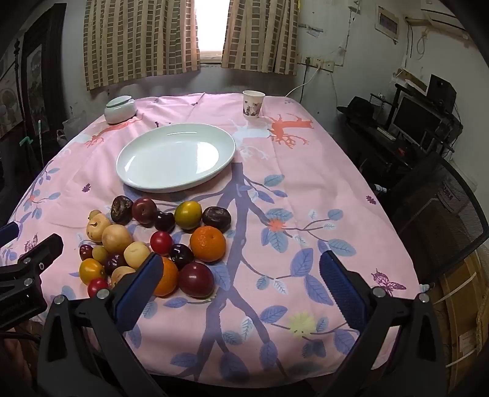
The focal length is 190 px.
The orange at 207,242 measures four centimetres across.
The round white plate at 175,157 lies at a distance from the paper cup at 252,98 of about thirty-one centimetres.
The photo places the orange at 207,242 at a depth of twenty-one centimetres.
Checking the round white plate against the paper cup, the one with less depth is the round white plate.
